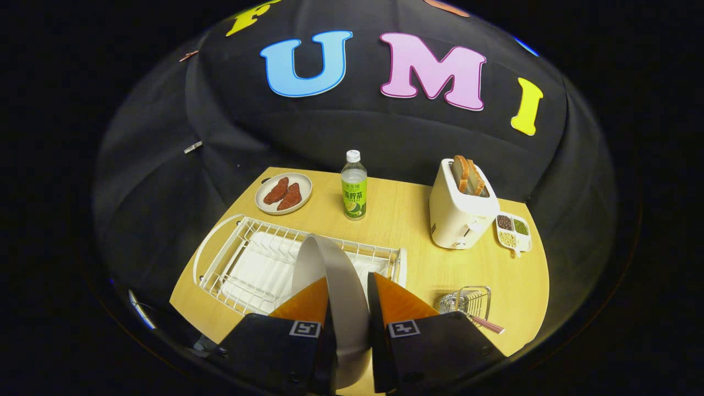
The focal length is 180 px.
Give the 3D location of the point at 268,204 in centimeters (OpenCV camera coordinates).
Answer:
(-28.1, -0.4, 52.2)

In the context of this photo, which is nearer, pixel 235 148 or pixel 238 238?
pixel 238 238

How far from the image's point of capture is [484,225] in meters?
0.32

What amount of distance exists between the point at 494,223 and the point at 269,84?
93.5 centimetres

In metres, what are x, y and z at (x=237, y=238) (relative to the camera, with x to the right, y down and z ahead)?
(-0.334, 0.105, 0.413)

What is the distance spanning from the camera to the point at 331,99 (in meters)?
0.48

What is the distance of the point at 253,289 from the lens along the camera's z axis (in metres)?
0.32

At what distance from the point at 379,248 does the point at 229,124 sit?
0.82 metres

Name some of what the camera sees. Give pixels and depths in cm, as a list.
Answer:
- wooden table (407, 220): 49.0 cm
- dish rack (242, 264): 36.4 cm

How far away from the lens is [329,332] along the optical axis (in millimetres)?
65

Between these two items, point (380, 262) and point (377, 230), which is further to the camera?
point (377, 230)

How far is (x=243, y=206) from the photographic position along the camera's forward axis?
53.4 centimetres

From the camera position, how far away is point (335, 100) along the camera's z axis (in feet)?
1.58

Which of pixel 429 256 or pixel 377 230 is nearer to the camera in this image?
pixel 429 256

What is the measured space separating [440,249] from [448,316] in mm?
393

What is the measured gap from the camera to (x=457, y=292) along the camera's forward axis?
0.817 ft

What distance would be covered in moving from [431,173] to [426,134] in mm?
184

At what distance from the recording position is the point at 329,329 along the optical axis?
2.62 inches
